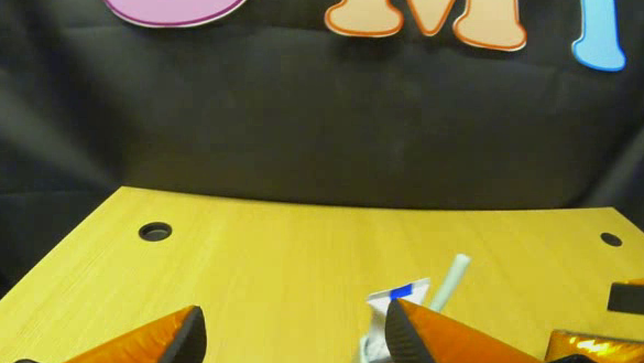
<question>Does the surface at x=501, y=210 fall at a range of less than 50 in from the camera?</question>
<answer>Yes</answer>
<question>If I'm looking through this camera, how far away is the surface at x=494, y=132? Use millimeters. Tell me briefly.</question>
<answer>The surface at x=494, y=132 sits 568 mm from the camera.</answer>
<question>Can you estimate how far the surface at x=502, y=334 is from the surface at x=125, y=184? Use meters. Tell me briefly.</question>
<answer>The 3D distance between the surface at x=125, y=184 and the surface at x=502, y=334 comes to 0.696 m.</answer>
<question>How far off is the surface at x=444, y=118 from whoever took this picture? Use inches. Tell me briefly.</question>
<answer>From where the picture was taken, the surface at x=444, y=118 is about 22.0 in away.</answer>
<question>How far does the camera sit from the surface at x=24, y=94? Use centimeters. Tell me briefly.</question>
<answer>The z-distance from the camera to the surface at x=24, y=94 is 46.1 cm.</answer>
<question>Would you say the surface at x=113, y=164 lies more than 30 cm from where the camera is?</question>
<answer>Yes</answer>
